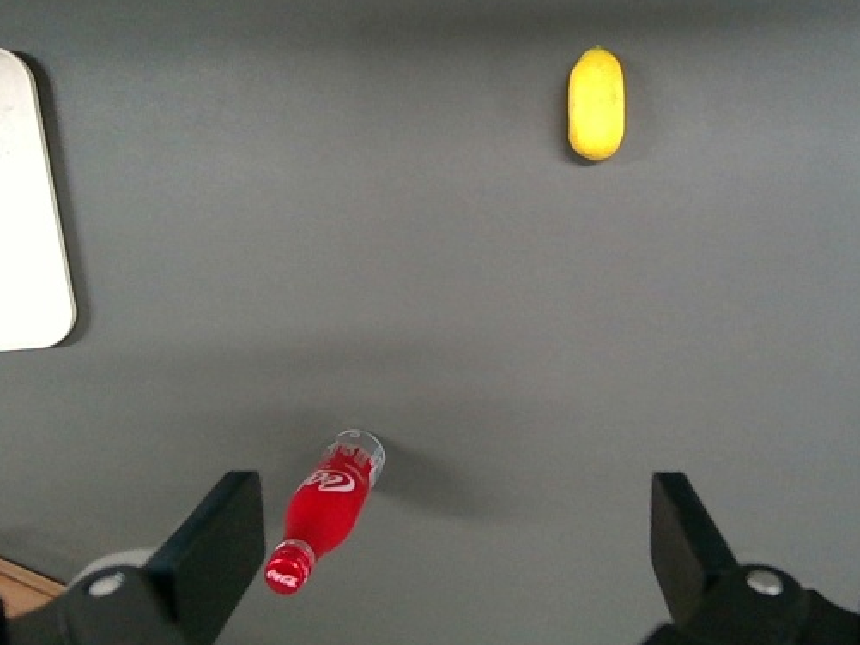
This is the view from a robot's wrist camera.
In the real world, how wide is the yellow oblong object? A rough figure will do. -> 41 mm.
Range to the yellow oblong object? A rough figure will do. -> 507 mm.
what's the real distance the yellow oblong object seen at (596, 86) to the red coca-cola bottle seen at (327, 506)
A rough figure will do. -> 364 mm.
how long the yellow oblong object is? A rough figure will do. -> 87 mm.
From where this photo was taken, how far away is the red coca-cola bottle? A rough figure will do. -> 488 mm.
